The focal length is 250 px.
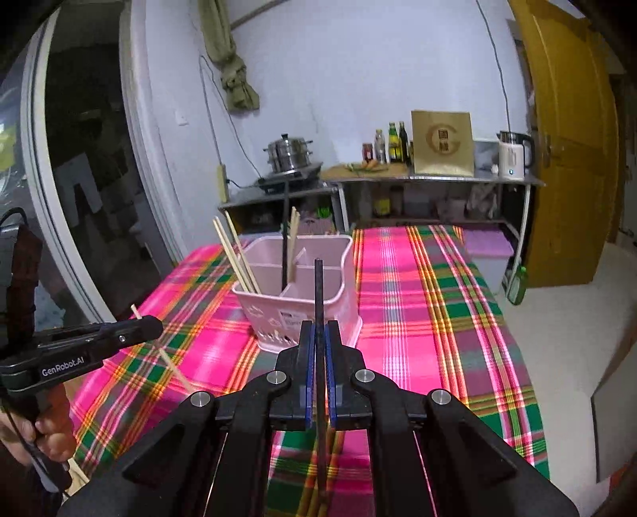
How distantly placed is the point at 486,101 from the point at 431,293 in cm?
148.3

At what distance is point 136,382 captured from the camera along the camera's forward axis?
0.308 meters

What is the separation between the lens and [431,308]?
35.5 cm

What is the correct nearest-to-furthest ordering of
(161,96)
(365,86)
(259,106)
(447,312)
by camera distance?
(447,312)
(161,96)
(365,86)
(259,106)

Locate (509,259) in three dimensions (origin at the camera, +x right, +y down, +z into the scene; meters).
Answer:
(1.092, -0.043, 1.078)

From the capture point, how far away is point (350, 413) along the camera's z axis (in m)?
0.060

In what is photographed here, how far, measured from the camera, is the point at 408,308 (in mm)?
365

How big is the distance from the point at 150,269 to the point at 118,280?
0.550 meters

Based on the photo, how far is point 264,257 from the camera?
1.186ft

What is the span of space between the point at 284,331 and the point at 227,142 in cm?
147.2

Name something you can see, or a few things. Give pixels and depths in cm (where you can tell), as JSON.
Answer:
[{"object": "black chopstick", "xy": [319, 294]}, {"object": "white kettle", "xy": [514, 155], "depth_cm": 77.4}]

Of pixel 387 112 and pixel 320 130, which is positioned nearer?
pixel 387 112

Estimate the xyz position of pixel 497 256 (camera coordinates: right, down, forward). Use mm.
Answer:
(969, -57, 1058)

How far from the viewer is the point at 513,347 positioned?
0.243m

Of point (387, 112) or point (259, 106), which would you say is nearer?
point (387, 112)

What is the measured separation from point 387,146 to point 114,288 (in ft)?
10.592

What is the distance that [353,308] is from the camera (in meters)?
0.325

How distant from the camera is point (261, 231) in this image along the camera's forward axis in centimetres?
150.6
